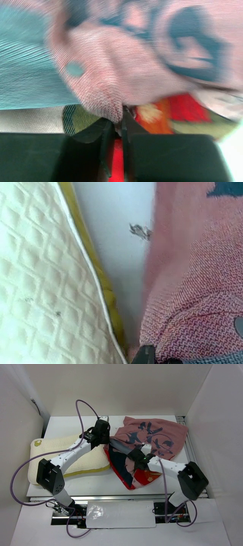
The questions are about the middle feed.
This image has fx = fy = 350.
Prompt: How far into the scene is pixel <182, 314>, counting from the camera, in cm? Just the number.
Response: 14.3

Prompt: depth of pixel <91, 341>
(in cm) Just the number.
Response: 22.3

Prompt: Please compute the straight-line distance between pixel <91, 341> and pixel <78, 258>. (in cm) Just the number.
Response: 5.5

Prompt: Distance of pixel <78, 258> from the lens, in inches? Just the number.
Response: 9.3

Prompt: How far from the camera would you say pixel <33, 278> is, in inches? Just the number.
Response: 8.6

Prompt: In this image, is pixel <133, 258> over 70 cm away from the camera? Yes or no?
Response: No.

